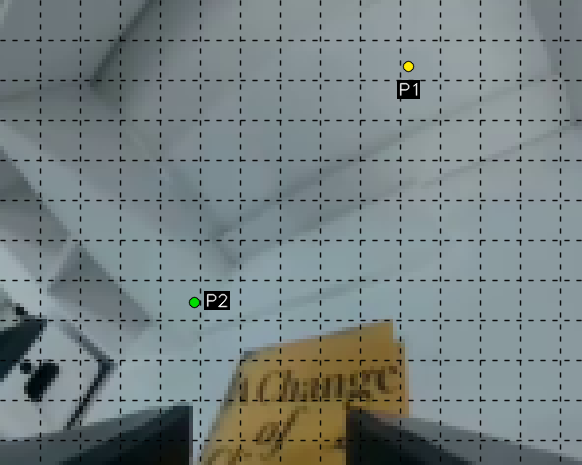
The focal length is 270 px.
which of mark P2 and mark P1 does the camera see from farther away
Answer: mark P2
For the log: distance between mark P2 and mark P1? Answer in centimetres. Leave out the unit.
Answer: 51.8
